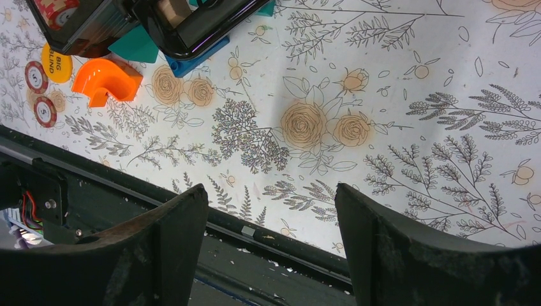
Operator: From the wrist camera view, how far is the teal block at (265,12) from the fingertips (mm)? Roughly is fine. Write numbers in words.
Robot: One hundred fifty-eight millimetres
